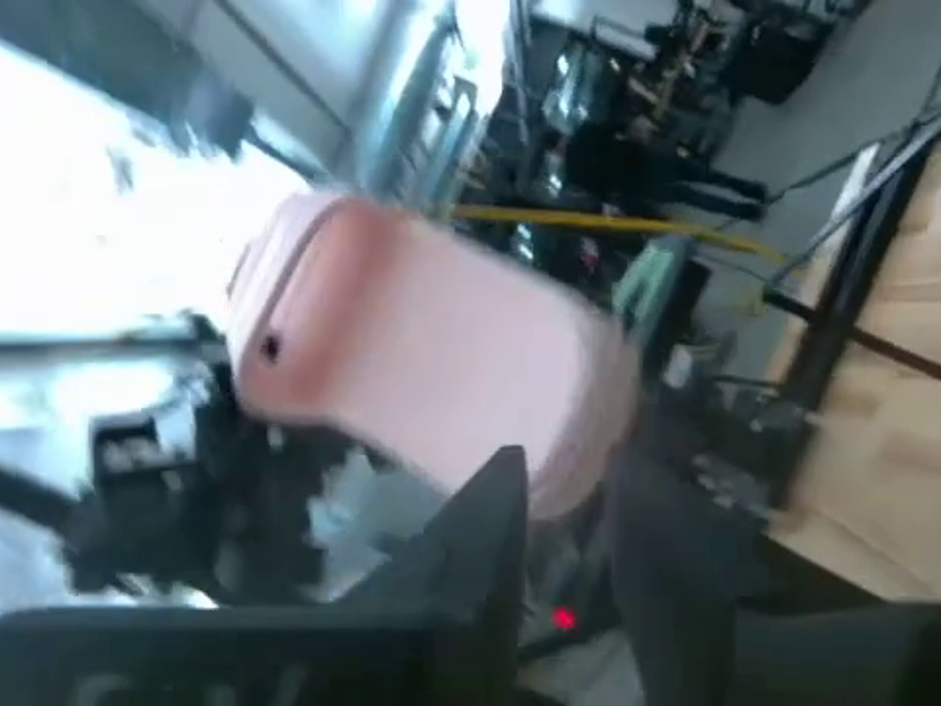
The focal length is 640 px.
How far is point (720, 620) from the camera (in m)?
0.064
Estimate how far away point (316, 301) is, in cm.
27.2
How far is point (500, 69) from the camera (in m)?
4.725
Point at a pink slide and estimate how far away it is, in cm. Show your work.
Location: (410, 344)
Edge pixels: (236, 277), (624, 432)
Apparent span = √((624 - 236)² + (432 - 277)²) = 418 px
Physical span ≈ 18.6 cm
Distance from the camera = focal length × physical span / apparent span = 640 × 18.6 / 418 = 28.5 cm
